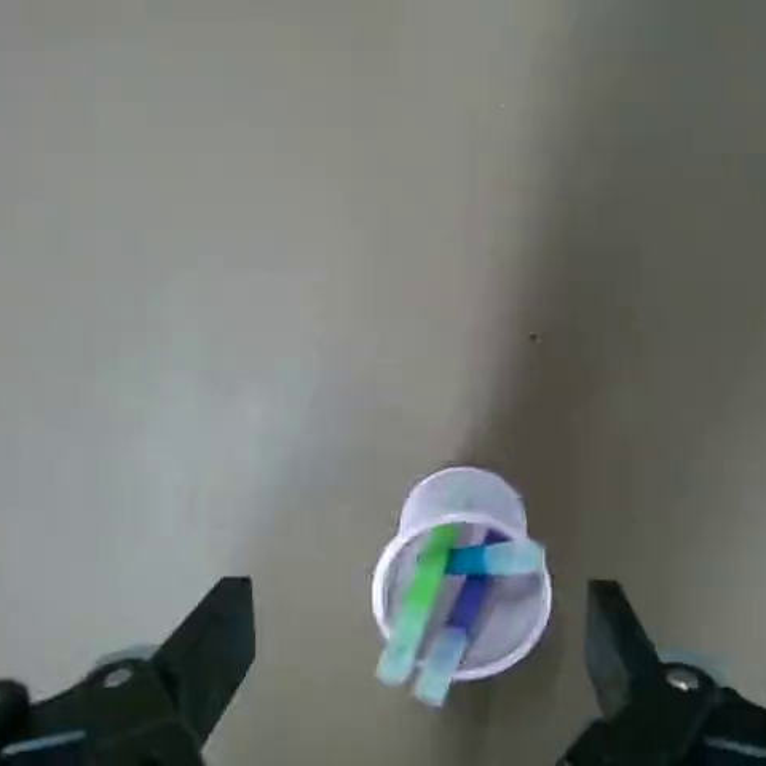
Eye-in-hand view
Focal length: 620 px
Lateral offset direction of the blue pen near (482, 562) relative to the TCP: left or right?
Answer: Right, as far as I can tell.
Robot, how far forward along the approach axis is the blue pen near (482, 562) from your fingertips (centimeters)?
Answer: The blue pen near (482, 562): 15.6 centimeters.
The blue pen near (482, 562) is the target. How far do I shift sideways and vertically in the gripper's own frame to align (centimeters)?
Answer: The gripper should go 1.9 centimeters right and 5.7 centimeters down.
